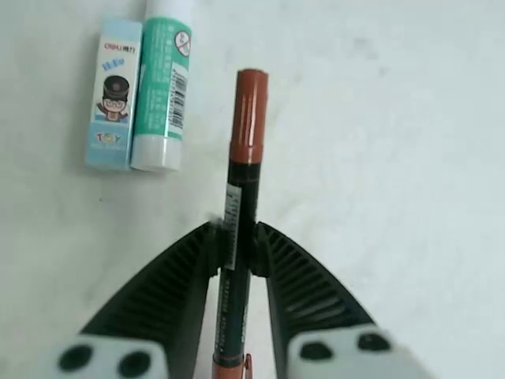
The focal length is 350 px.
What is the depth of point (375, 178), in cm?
19.1
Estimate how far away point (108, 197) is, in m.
0.158
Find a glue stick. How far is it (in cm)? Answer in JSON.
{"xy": [162, 95], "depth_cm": 14.4}
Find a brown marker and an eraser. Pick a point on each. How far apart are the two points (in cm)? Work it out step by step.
Brown marker: pixel (248, 134), depth ≈ 12.3 cm
Eraser: pixel (114, 95), depth ≈ 14.3 cm
Difference across the image ≈ 5.7 cm
Depth difference = 14.3 - 12.3 = 2.0 cm
Distance = sqrt(difference across the image^2 + depth difference^2) = sqrt(5.7^2 + 2.0^2) = 6.0 cm
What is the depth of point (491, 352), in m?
0.194
